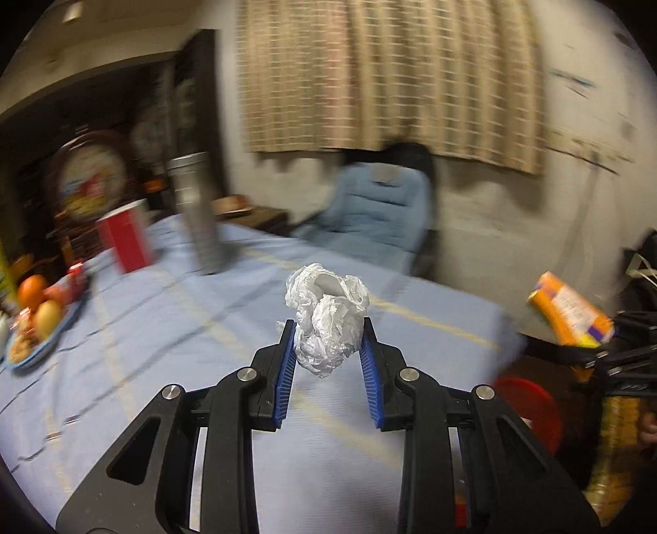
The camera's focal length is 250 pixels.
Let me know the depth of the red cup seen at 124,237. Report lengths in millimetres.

416

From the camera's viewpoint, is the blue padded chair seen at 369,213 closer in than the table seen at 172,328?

no

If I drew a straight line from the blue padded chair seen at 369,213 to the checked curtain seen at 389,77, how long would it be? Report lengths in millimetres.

580

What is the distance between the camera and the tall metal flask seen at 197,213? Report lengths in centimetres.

37.2

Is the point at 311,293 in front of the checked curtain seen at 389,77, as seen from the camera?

yes

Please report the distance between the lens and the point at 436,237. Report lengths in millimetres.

1038

